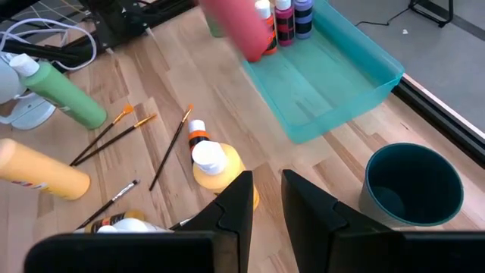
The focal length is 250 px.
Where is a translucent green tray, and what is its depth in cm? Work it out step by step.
Position in the image: (329, 76)
Edge pixels: (275, 115), (365, 36)
Size in pixels = √((365 − 275)² + (115 − 36)²) = 120 px
Actual size ≈ 19.3 cm
Depth = focal length × actual size / size in pixels = 250 × 19.3 / 120 = 40.2 cm
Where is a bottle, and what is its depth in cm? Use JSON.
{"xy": [41, 78], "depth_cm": 37.5}
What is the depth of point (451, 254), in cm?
3.6
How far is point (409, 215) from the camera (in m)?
0.295
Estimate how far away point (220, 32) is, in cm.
53.8
